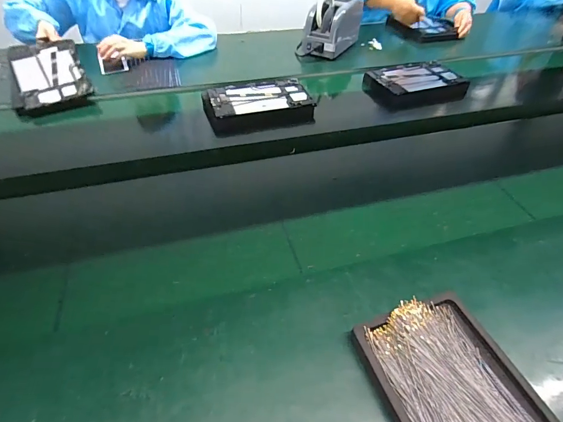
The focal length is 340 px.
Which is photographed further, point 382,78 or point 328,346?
point 382,78

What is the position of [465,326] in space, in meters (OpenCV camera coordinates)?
(0.231, 0.146, 0.429)

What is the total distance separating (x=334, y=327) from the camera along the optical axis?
43.4cm

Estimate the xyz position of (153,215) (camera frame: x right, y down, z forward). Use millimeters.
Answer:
(-211, 8, 563)

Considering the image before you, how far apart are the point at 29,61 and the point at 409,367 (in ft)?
3.376

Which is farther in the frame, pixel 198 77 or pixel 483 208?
pixel 198 77

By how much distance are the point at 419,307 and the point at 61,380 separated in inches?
17.09

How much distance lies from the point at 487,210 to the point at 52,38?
1088 mm

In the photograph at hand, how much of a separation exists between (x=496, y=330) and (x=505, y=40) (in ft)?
5.590

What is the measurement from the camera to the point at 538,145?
2.039m

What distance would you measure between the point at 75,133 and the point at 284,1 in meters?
1.420

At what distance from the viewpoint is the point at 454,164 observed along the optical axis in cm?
124.0

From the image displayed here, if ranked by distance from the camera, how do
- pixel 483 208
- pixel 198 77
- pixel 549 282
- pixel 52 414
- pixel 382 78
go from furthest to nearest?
pixel 198 77 → pixel 382 78 → pixel 483 208 → pixel 549 282 → pixel 52 414

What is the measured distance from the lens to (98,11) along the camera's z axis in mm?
1029

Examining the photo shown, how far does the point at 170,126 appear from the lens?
4.139ft

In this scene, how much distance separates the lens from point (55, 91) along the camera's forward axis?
792 millimetres

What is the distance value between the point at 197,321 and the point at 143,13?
1.036 m

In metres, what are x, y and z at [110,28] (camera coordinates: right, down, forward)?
(-0.533, -0.570, 1.062)

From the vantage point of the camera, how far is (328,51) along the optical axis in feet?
3.315

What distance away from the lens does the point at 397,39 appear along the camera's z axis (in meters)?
1.265

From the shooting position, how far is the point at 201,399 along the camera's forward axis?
1.242 ft

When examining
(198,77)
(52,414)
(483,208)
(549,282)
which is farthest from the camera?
(198,77)

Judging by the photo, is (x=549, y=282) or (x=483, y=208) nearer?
(x=549, y=282)
